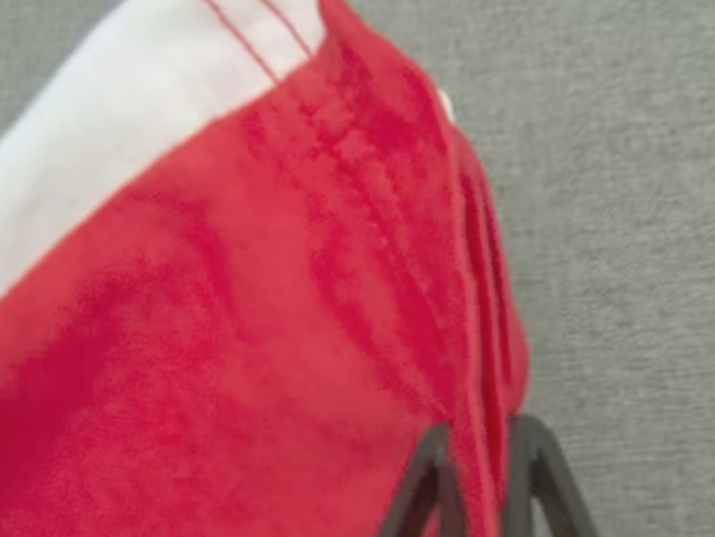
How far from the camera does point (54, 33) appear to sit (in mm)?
206

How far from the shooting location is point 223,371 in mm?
141

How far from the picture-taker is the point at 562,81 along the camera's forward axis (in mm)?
181

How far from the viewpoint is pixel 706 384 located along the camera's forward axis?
0.145 meters

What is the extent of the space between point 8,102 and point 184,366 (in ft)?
0.282

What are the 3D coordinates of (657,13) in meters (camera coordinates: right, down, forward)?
(0.063, -0.054, 0.187)

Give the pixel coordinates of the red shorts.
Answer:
(22, 503)

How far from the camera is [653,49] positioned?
0.182m

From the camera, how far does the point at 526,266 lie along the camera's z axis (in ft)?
0.525

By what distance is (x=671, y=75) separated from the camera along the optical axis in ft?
0.583

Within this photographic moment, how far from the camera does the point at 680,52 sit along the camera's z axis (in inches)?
7.11

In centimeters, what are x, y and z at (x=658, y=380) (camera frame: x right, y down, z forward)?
(5.2, 1.9, 14.6)

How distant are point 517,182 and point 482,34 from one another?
3.9 centimetres
